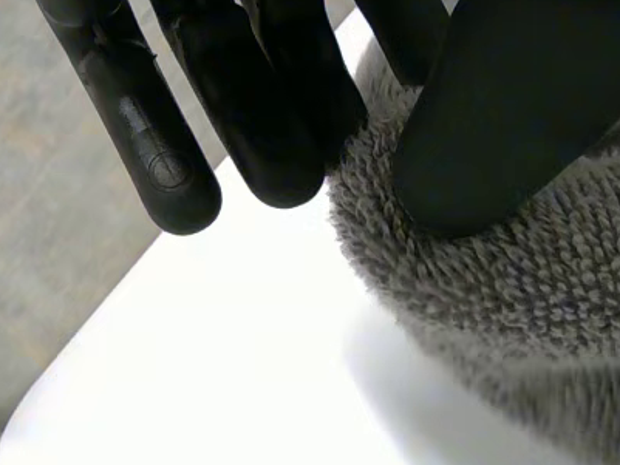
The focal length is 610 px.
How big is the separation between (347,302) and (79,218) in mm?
383

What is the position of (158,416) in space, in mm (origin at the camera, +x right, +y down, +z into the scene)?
(-93, 113, 385)

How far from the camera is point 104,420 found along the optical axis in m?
0.446

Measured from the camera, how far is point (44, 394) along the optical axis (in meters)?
0.589

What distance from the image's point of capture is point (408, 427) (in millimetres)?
230

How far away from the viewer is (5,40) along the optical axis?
53.7 centimetres

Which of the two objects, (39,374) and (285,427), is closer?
(285,427)

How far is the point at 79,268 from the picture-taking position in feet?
2.028

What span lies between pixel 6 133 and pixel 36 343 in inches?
8.32

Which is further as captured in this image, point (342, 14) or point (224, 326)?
point (342, 14)

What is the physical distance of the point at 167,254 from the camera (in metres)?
0.574

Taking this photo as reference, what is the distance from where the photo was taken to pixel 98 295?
63.2 centimetres

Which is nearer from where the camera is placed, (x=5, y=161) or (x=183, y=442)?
(x=183, y=442)

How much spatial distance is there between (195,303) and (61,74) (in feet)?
0.861

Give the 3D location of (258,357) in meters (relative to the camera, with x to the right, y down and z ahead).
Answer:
(-0.028, 0.069, 0.342)

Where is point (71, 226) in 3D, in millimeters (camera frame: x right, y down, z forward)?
(-229, -6, 604)

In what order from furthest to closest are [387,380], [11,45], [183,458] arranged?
[11,45], [183,458], [387,380]

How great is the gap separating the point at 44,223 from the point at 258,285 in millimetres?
300

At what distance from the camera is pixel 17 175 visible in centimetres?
57.4

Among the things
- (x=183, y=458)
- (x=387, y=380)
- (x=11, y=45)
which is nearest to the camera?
(x=387, y=380)

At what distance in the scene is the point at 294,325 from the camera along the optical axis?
33.5 cm

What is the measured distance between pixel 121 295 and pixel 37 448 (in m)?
0.149

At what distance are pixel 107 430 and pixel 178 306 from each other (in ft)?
0.323
